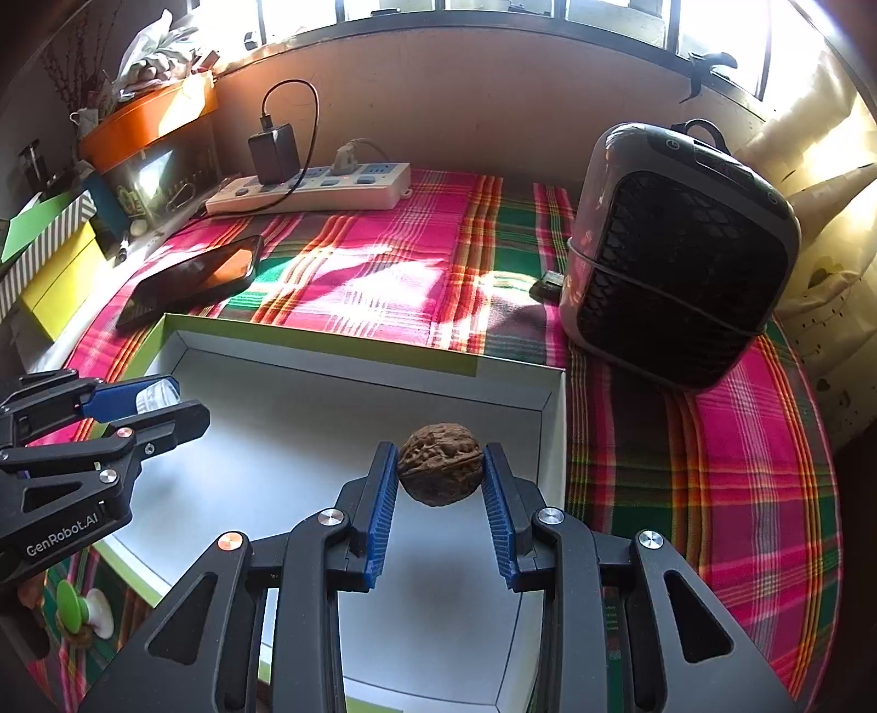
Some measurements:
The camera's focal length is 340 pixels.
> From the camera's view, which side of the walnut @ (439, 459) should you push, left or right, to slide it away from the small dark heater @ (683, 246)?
right
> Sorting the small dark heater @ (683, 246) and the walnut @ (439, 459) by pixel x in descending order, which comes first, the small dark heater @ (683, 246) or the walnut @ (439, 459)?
the small dark heater
